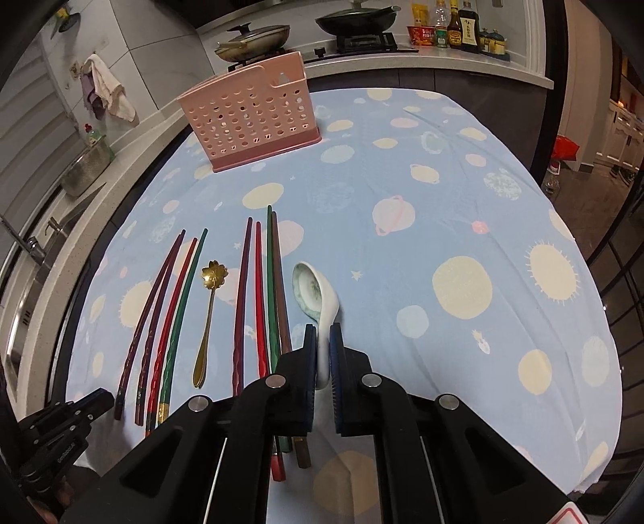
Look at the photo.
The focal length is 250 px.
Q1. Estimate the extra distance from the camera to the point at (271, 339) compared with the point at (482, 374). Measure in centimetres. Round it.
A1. 5

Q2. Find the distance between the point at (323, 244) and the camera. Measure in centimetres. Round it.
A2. 22

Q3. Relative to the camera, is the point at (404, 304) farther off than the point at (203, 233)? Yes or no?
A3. no

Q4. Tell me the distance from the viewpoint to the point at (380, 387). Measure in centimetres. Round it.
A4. 7

